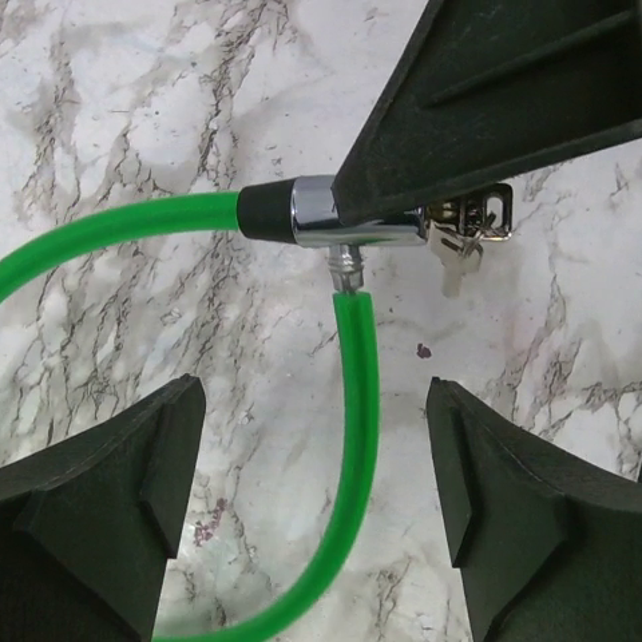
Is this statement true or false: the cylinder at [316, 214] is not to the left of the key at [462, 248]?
false

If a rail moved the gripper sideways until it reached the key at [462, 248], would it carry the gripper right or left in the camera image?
right

